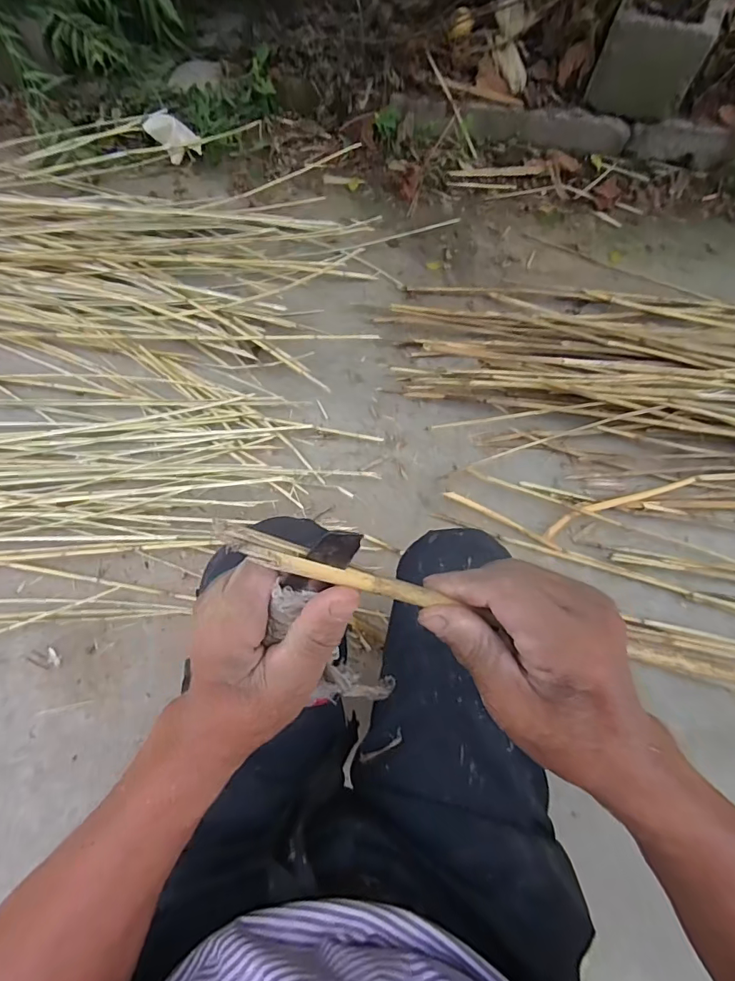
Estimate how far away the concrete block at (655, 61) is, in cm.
116.1
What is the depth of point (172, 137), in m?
1.21
